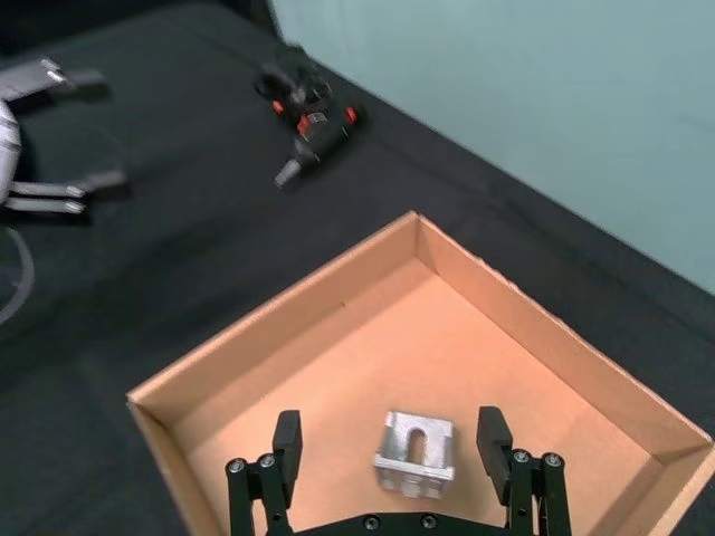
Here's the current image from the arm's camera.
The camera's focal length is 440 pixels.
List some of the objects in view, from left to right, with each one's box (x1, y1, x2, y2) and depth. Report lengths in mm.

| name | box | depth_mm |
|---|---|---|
| brown cardboard box | [128, 213, 715, 536] | 288 |
| black red power drill | [255, 46, 362, 188] | 398 |
| silver metal bracket | [374, 411, 455, 498] | 192 |

